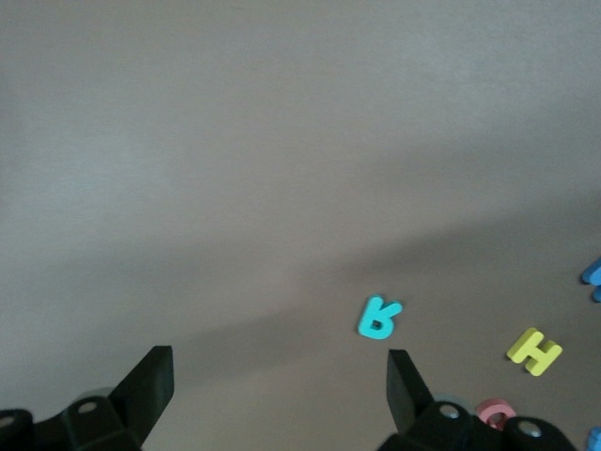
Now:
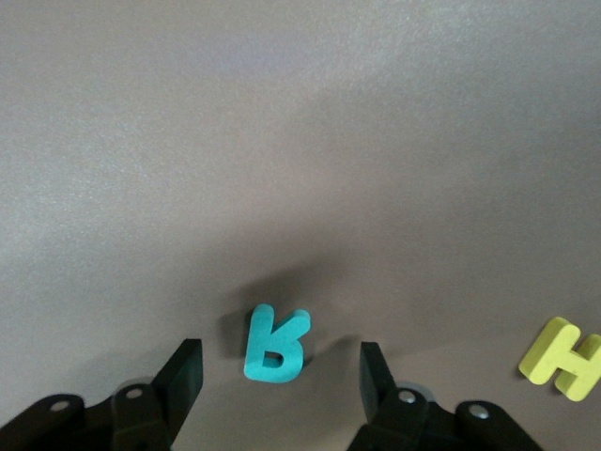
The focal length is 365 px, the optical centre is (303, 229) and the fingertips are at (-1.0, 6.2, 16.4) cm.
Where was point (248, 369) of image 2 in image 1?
[361, 329]
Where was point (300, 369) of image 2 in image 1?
[390, 333]
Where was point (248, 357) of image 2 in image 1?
[362, 321]
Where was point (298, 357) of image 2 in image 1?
[390, 326]
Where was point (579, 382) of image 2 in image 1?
[539, 365]
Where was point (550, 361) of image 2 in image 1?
[524, 351]
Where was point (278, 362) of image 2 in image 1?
[378, 327]
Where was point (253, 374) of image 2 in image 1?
[364, 332]
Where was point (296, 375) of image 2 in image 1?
[387, 336]
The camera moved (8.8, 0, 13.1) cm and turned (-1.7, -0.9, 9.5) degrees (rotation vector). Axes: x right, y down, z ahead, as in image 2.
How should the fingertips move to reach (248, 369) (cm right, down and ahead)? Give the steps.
In image 1: (361, 329)
Lens distortion: small
Without the rotation = (361, 329) rotated by (1.7, 0.9, -9.5) degrees = (381, 306)
Disparity in x = 381 - 248 = 133 px
Pixels from centre = 381 - 303 = 78 px
Depth = (focal length * move right - pixels from centre * move ahead) / disparity = (365 * 8.8 - 78 * 13.1) / 133 = (3212 - 1021.8) / 133 = 2190.2 / 133 = 16.5 cm
Right of the camera = (x - centre x) * depth / focal length = (248 - 303) * 16.5 / 365 = -2.5 cm
Down from the camera = (y - centre y) * depth / focal length = (369 - 229) * 16.5 / 365 = 6.3 cm
From the fingertips = (right, down, depth) - fingertips = (-2.5, 6.3, 16.5) - (-1.0, 6.2, 16.4) = (-1.5, 0.1, 0.1) cm
Between the fingers? yes
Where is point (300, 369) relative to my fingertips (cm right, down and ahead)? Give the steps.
In image 1: (390, 333)
Lens distortion: small
Without the rotation = (390, 333) rotated by (1.7, 0.9, -9.5) degrees = (410, 306)
Disparity in x = 410 - 300 = 110 px
Pixels from centre = 410 - 303 = 107 px
Depth = (focal length * move right - pixels from centre * move ahead) / disparity = (365 * 8.8 - 107 * 13.1) / 110 = (3212 - 1401.7) / 110 = 1810.3 / 110 = 16.5 cm
Right of the camera = (x - centre x) * depth / focal length = (300 - 303) * 16.5 / 365 = -0.1 cm
Down from the camera = (y - centre y) * depth / focal length = (369 - 229) * 16.5 / 365 = 6.3 cm
From the fingertips = (right, down, depth) - fingertips = (-0.1, 6.3, 16.5) - (-1.0, 6.2, 16.4) = (0.9, 0.1, 0.1) cm
Between the fingers? yes
